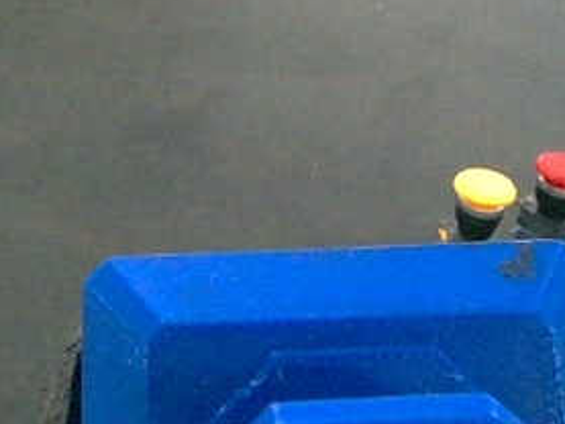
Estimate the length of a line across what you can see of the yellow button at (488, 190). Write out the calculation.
True size ≈ 3.9 cm
Edges: (455, 190), (515, 190)
Apparent size = 515 - 455 = 60 px
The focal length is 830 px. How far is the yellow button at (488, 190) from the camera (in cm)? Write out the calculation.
Depth = focal length · true size / apparent size = 830 · 3.9 / 60 = 54.0 cm
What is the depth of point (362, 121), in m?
0.781
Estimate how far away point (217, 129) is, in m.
0.749
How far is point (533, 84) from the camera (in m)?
0.890
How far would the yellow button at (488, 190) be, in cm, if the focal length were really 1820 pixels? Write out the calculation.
Depth = focal length · true size / apparent size = 1820 · 3.9 / 60 = 118.3 cm
